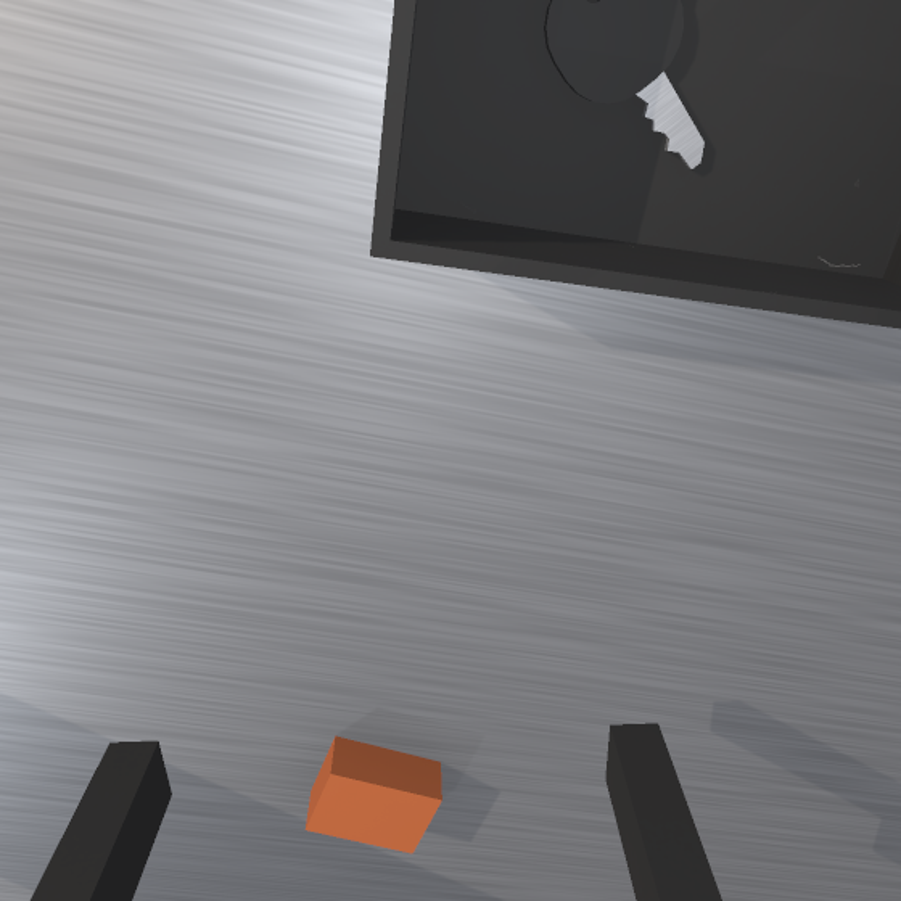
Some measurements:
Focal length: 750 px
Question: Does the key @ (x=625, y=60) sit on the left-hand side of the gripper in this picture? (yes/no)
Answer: no

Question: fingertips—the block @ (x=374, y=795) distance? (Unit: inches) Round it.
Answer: 5

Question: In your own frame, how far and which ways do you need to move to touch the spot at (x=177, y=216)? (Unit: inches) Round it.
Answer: left 2, up 3, forward 4

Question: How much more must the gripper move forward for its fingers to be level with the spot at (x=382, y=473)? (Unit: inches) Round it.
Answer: 4

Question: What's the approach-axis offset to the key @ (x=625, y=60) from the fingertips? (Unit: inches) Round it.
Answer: 3

